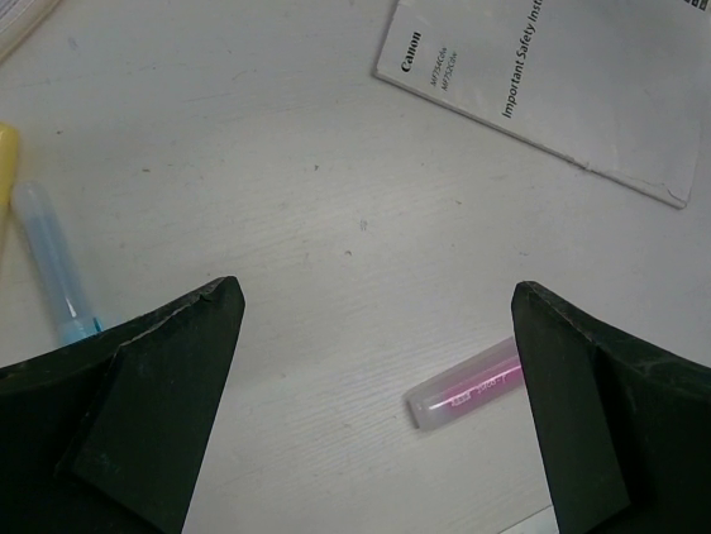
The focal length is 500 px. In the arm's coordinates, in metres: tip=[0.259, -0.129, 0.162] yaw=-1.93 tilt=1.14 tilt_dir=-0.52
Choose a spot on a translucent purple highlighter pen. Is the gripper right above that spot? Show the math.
Translucent purple highlighter pen: at (491, 375)
Where the gripper would land: (304, 319)
Gap right in the image ≈ 0.111 m
Gap up in the image ≈ -0.032 m
Image right, in the arm's axes = (cos(yaw), sin(yaw)) = (cos(-1.93), sin(-1.93)) = (-0.352, -0.936)
Image up, in the arm's axes = (-sin(yaw), cos(yaw)) = (0.936, -0.352)
Move = gap right × image right + gap up × image up = 0.111 × (-0.352, -0.936) + (-0.032) × (0.936, -0.352) = (-0.069, -0.093) m
Target = tip + move = (0.259, -0.129) + (-0.069, -0.093) = (0.190, -0.222) m
Distance to move = √((-0.069)² + (-0.093)²) = 0.116 m
Lined up (within 0.02 m)? 0.116 ≥ 0.02, so no
